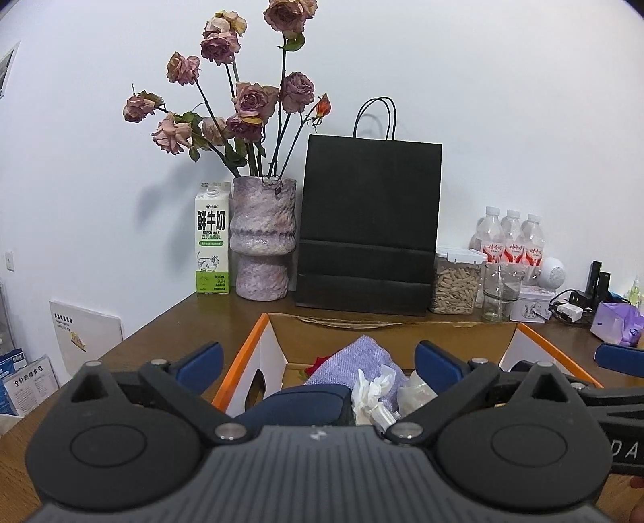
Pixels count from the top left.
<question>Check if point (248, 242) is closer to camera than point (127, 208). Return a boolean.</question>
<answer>True</answer>
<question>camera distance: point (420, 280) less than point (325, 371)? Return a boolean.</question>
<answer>False</answer>
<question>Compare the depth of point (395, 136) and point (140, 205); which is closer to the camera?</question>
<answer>Point (395, 136) is the nearer one.</answer>
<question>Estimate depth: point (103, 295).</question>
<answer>About 776 millimetres.</answer>
